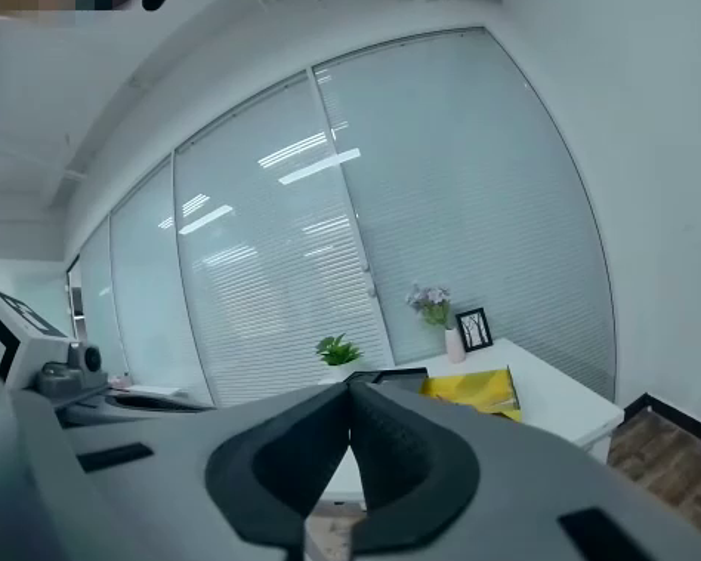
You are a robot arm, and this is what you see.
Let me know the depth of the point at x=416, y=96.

89.4 cm

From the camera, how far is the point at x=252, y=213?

107.8 cm

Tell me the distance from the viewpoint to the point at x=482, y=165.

83.8 cm

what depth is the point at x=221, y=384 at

113.4 cm

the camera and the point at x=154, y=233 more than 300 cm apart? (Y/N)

N

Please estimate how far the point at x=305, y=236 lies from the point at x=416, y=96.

89.5 cm

